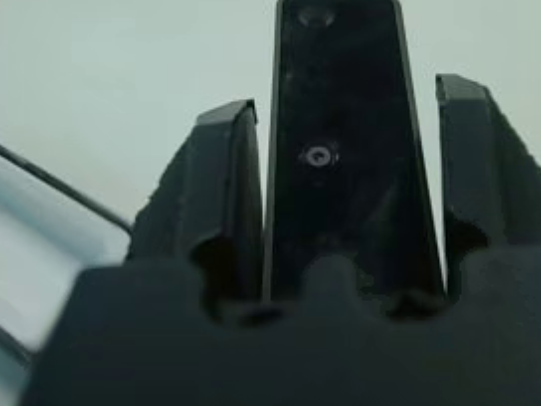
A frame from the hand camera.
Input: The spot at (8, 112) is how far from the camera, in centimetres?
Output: 27.1 centimetres
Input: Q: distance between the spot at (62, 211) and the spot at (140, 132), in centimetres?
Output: 6.0 centimetres
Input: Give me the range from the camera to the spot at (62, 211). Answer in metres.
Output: 0.206 metres
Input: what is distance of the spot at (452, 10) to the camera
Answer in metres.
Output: 0.283 metres
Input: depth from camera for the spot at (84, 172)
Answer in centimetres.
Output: 24.6 centimetres
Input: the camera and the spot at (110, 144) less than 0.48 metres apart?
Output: Yes
